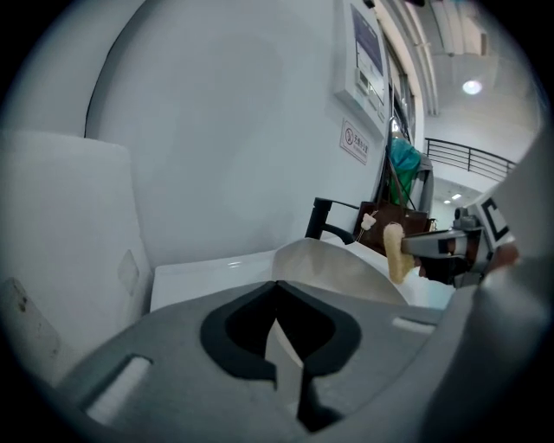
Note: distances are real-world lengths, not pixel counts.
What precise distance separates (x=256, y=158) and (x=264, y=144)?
4.0 centimetres

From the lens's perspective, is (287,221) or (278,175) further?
(287,221)

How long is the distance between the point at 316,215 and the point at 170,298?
0.33 m

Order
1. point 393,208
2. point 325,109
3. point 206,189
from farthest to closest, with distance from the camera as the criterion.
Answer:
1. point 393,208
2. point 325,109
3. point 206,189

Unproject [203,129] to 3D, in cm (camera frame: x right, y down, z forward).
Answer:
(-13.6, -16.9, 19.8)

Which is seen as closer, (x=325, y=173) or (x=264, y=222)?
(x=264, y=222)

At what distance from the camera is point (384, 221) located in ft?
1.74

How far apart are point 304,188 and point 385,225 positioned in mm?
478

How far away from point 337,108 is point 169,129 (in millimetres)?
497

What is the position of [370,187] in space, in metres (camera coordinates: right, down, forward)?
(0.517, -0.176, 0.614)

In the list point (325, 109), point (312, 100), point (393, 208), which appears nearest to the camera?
point (312, 100)

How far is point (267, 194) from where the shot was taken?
0.32m

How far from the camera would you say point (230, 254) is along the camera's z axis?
0.32 metres

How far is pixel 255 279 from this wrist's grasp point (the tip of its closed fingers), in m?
0.17

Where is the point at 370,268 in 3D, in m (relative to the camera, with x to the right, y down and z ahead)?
(0.232, 0.121, 0.269)

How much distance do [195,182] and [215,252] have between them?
167 mm

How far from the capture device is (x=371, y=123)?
16.74 inches

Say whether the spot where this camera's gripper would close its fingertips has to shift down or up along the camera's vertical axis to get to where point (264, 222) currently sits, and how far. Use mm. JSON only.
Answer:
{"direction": "up", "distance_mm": 44}

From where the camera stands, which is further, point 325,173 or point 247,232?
point 325,173

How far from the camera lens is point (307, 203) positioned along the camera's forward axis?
41.1 centimetres

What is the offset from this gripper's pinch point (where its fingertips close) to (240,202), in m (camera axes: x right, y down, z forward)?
(-0.091, -0.093, 0.182)

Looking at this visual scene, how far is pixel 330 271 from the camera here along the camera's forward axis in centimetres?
29.5

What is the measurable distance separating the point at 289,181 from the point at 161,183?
0.29 metres

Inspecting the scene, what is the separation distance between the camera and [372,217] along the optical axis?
1.870 feet

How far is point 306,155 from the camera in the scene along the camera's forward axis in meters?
0.35

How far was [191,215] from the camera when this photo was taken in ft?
0.79

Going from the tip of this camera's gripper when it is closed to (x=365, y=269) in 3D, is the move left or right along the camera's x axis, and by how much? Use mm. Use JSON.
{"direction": "right", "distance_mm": 210}
